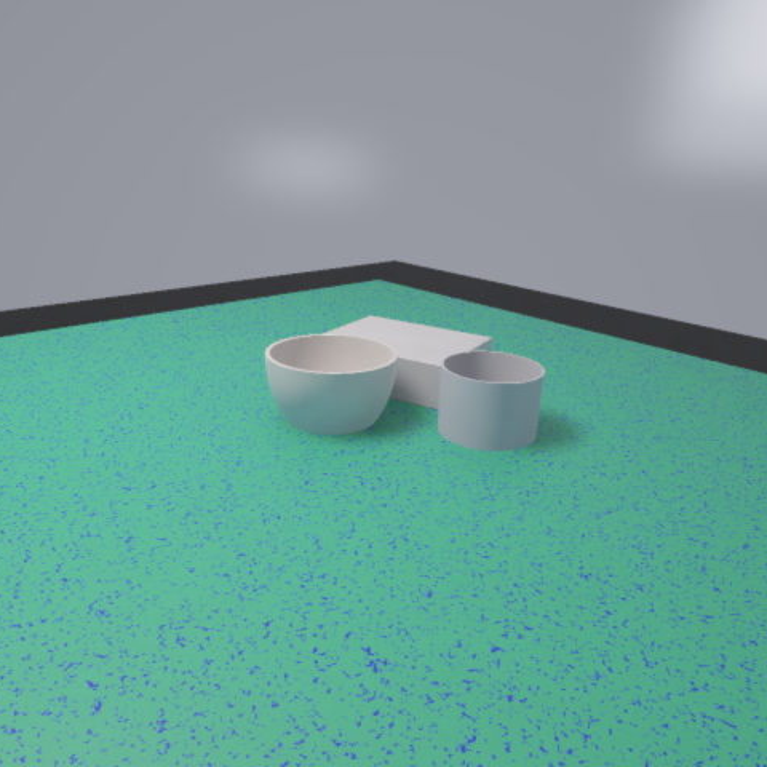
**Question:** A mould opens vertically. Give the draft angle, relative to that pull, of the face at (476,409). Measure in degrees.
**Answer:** About 1°.

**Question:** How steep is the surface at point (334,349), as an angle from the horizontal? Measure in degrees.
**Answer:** About 85°.

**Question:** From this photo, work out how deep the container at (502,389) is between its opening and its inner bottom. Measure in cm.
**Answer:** About 6.0 cm.

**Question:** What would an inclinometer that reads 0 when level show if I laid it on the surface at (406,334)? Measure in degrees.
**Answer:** About 0°.

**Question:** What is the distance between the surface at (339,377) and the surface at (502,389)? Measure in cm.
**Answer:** About 13.6 cm.

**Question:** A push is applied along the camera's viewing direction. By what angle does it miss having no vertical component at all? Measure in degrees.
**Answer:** About 20°.

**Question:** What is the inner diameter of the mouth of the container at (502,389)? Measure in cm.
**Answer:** About 8.8 cm.

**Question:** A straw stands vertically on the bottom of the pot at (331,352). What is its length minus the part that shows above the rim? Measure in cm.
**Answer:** About 6.1 cm.

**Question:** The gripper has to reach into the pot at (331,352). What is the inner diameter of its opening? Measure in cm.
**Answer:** About 11.2 cm.

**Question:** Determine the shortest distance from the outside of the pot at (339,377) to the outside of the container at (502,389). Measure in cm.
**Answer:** About 4.0 cm.

